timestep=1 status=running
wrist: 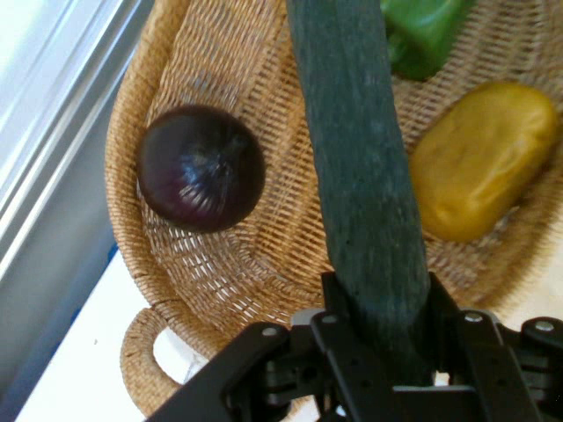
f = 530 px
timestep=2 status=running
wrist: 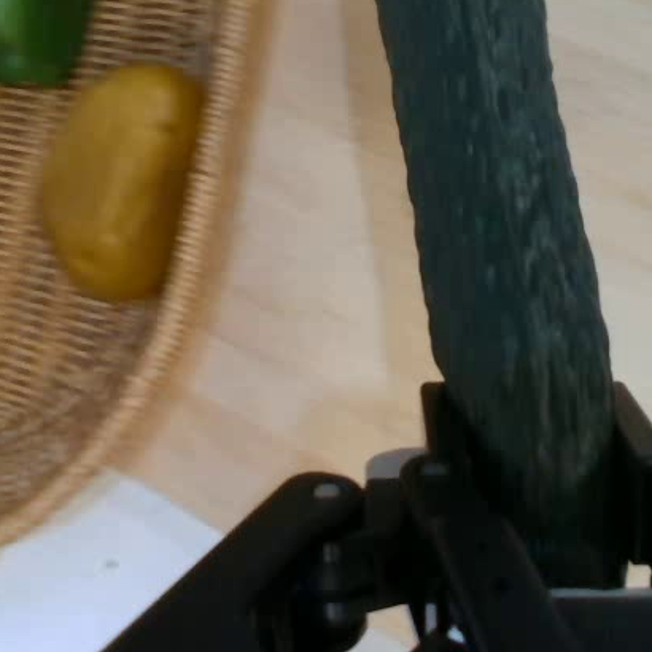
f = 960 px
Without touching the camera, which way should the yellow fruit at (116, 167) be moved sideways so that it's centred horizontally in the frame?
Right.

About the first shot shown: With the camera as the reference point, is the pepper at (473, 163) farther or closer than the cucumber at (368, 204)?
Farther.

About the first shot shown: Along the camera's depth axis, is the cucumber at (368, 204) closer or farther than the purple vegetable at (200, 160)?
Closer.

